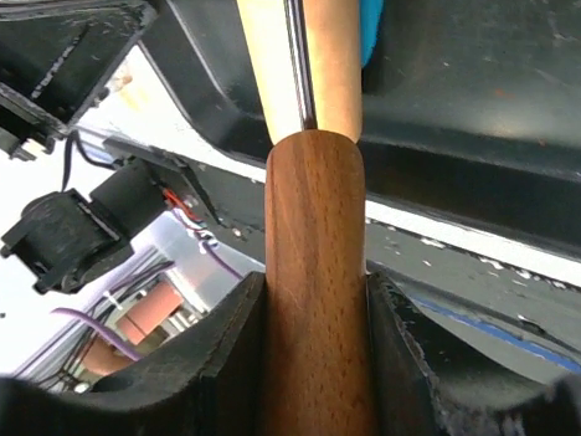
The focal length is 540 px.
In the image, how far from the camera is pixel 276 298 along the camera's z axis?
4.79 inches

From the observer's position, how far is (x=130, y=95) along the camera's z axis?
0.46 m

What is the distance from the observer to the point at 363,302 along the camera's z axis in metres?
0.12

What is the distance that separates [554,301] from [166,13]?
9.97 inches

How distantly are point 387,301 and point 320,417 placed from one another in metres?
0.03

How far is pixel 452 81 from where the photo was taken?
0.19m

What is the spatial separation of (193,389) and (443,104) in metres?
0.17

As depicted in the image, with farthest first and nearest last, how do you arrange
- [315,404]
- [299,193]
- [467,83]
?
[467,83]
[299,193]
[315,404]

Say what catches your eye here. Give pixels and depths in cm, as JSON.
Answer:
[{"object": "roller handle", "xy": [315, 220], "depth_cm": 12.9}]

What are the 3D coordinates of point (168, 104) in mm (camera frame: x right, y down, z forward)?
(-93, -87, 417)

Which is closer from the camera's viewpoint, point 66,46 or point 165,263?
point 66,46

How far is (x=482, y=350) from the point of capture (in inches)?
12.48

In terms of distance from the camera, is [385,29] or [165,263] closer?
[385,29]

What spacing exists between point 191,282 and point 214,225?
40.9cm

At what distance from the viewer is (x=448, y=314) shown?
0.32 metres

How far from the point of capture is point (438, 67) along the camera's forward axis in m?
0.19

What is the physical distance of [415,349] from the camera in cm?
8.7

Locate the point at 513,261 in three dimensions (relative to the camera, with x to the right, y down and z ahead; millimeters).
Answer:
(102, 20, 239)
